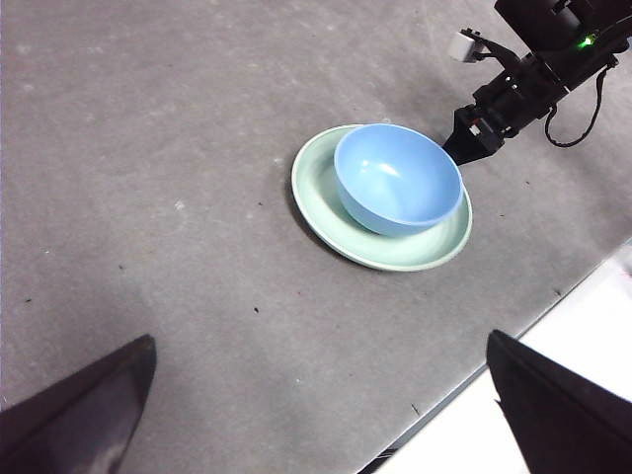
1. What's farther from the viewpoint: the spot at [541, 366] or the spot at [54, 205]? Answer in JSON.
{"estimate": "spot at [54, 205]"}
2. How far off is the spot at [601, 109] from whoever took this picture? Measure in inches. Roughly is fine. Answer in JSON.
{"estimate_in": 28}
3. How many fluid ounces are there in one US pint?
16 fluid ounces
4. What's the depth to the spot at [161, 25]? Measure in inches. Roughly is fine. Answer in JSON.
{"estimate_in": 24}
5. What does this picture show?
A blue bowl sits on a pale green plate on a grey tabletop, with a black robotic gripper reaching in from the top right.
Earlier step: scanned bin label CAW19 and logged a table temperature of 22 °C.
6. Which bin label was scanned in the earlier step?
The scanned bin label was CAW19.
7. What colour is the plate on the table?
The plate is pale green.
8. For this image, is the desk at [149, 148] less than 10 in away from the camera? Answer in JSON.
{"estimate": false}
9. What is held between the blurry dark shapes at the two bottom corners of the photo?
Nothing
